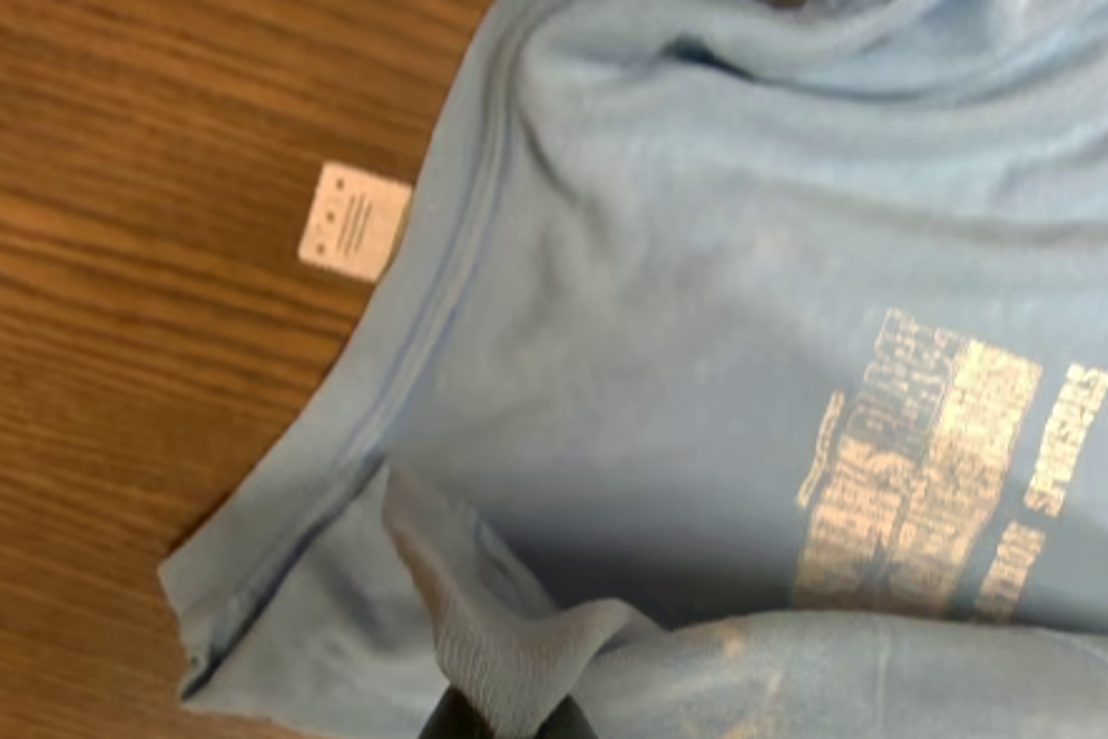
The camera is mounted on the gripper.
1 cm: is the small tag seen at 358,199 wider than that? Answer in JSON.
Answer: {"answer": true}
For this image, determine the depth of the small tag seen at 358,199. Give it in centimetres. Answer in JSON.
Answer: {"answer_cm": 21}
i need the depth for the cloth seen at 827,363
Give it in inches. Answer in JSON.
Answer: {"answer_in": 9}
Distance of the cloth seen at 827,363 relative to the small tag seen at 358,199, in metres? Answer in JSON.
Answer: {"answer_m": 0.14}
